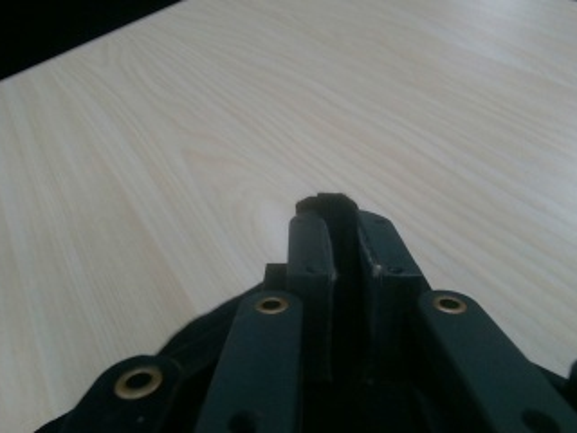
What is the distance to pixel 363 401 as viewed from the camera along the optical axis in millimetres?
76

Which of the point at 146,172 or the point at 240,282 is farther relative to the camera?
the point at 146,172

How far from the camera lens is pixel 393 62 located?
13.08 inches

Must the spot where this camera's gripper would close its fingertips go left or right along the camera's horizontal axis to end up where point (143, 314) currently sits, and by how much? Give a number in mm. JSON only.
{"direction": "left", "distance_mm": 94}

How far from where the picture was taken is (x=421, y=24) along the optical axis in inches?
14.29

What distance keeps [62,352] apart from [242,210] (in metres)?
0.130

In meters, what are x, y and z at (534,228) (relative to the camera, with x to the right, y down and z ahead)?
(0.135, 0.006, 0.210)

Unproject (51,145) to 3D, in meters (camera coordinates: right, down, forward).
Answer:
(-0.210, -0.063, 0.351)

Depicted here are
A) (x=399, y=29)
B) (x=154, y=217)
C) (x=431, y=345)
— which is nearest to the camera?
(x=431, y=345)

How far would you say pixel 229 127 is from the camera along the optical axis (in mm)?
317

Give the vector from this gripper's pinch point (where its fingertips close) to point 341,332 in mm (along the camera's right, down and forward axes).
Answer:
(-1, 19, -26)

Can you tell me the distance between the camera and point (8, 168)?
34.1 centimetres

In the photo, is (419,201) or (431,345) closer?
(431,345)

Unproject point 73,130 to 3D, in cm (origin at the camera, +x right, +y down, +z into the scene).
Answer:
(-19.4, -7.7, 35.8)

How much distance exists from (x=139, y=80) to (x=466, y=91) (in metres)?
0.302

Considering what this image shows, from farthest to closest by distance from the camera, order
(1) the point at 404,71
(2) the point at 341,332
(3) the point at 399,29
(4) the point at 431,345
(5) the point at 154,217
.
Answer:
(3) the point at 399,29 > (1) the point at 404,71 > (5) the point at 154,217 > (2) the point at 341,332 > (4) the point at 431,345

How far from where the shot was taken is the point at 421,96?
0.976 ft

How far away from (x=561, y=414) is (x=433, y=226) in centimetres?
18.2

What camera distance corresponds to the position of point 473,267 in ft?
0.666

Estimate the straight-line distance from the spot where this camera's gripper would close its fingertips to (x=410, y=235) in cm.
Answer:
12.4

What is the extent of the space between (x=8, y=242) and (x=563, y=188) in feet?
1.205

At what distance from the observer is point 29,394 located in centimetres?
20.9

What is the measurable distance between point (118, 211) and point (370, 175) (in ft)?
0.585

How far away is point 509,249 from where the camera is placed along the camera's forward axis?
20.5 cm

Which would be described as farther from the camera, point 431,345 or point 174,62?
point 174,62

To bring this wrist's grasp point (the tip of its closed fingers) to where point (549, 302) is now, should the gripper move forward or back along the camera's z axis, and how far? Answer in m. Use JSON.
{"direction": "forward", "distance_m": 0.072}
